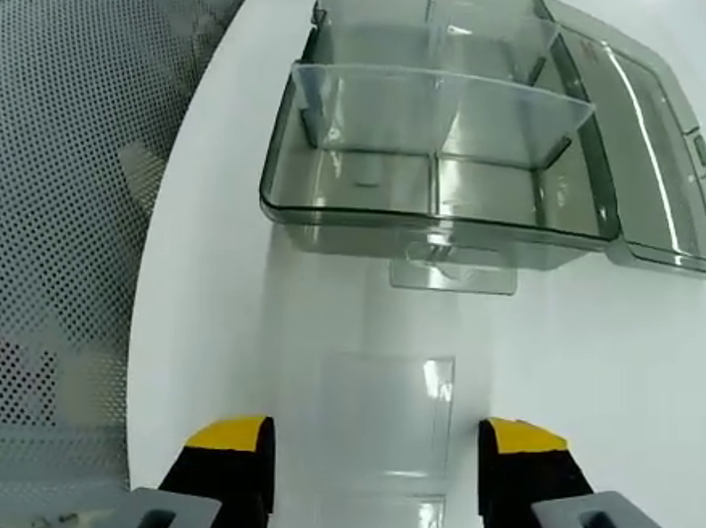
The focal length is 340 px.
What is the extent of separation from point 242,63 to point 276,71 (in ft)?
0.09

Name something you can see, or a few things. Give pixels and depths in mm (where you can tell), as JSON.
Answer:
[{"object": "open plastic box", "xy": [344, 226], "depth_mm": 98}, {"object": "mesh chair", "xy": [21, 198]}, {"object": "table", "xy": [632, 391], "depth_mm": 113}]

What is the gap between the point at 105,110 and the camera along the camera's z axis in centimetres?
14.6

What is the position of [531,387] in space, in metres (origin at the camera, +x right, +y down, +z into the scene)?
(0.073, 0.051, 0.120)

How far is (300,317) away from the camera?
0.438ft

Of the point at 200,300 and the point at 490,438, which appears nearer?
the point at 490,438

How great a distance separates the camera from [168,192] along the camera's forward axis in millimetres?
154

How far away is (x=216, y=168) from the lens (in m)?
0.15

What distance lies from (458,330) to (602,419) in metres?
0.08

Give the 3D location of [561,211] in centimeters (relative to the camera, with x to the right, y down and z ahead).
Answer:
(8.7, -2.3, 12.3)

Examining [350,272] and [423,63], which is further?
[423,63]

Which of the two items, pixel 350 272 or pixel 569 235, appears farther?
pixel 350 272

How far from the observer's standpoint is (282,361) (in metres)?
0.13

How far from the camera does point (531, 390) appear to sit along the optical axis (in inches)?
4.70

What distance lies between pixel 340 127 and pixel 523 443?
134 millimetres

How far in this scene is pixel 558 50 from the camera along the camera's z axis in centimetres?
12.0

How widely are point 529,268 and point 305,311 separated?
0.10m

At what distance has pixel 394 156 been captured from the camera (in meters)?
0.15
